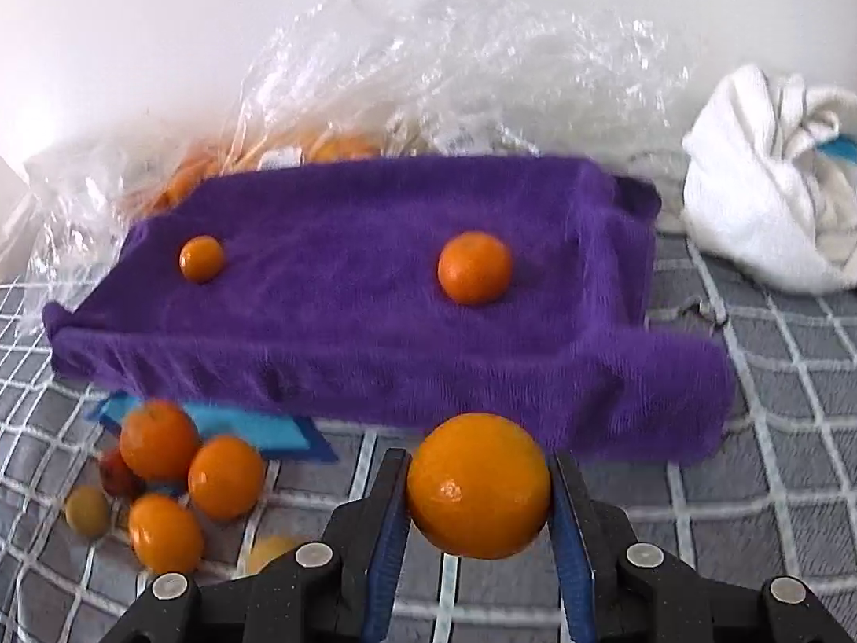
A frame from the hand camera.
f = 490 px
If the purple towel at (327, 314) had to go to where the white bundled cloth at (768, 201) is, what would the move be in the camera's left/right, up/down and forward/back directions? (in centimetres) A rough figure will do. -> 25 cm right; 6 cm up; 4 cm back.
Is the small orange at (479, 488) too wide to be grasped by fingers that can open only to 7 cm? True or false? -> False.
To get the small orange at (479, 488) to the white bundled cloth at (768, 201), which way does it have to go in the frame: down or up? -> Up.
Move the smooth orange at (226, 471), not the camera: which way, horizontally, gets it centred in the image? -> Right.
To put the small orange at (479, 488) where the white bundled cloth at (768, 201) is, should it go right or left in the photo? -> Right.
